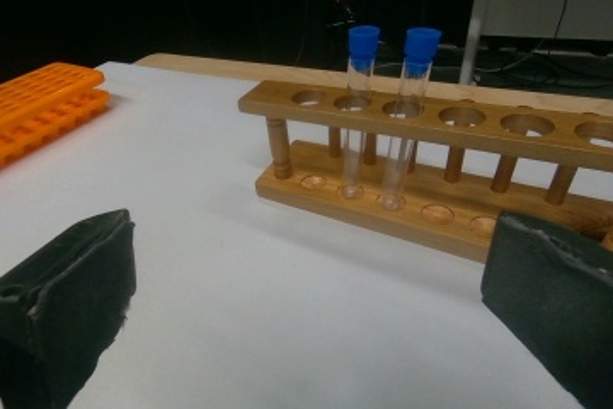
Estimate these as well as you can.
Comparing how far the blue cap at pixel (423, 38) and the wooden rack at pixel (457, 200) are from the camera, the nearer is the blue cap.
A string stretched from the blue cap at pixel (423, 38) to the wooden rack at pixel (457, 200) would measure 11 centimeters.
